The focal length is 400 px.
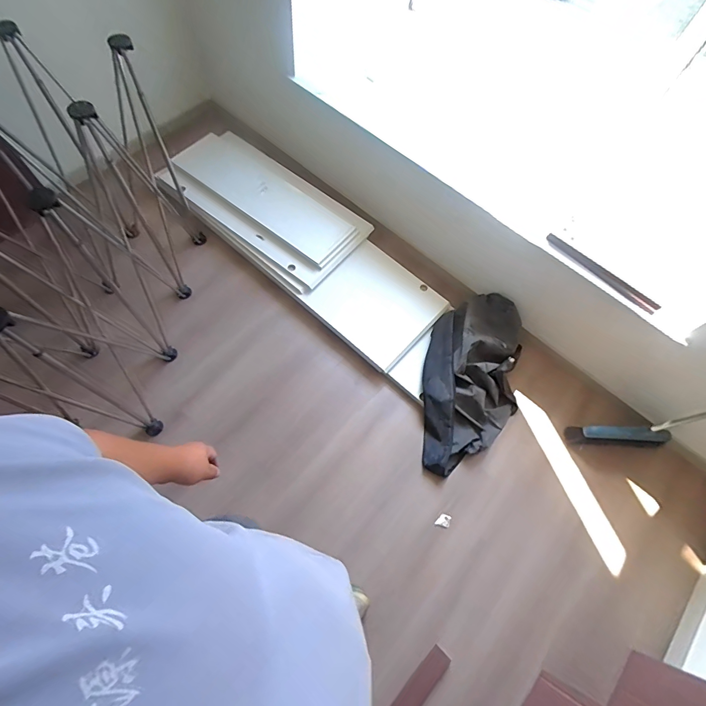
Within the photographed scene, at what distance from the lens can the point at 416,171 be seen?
2429 mm

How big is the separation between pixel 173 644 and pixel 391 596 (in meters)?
1.40

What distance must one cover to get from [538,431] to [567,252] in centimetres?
73.3

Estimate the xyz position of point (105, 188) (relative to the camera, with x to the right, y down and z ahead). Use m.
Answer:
(-0.939, -0.623, 1.517)

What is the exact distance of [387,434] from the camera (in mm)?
1575

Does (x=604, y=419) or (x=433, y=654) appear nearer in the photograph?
(x=433, y=654)

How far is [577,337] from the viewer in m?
2.26

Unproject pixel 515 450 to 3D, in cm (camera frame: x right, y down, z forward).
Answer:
(66.6, 39.8, 163.5)

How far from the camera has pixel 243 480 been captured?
4.878ft

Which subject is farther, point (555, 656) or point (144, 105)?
point (144, 105)

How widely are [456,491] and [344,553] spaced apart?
48.3cm

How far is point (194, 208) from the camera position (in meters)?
1.89

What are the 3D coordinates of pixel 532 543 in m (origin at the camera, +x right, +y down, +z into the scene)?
(0.676, 0.720, 1.506)

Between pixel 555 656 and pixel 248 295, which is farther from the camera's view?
pixel 248 295

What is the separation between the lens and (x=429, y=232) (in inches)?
103.38

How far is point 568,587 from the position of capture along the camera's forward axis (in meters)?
1.45

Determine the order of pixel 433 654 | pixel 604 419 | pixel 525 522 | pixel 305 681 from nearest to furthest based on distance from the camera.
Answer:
pixel 305 681 < pixel 433 654 < pixel 525 522 < pixel 604 419

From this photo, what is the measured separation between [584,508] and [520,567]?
34.7 centimetres

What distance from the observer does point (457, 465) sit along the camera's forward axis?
1.58 m

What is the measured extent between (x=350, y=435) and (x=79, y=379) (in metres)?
1.01

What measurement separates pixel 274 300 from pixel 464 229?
136.8 cm

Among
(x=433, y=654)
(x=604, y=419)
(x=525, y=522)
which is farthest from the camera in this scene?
(x=604, y=419)

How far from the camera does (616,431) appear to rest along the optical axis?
1.60 m
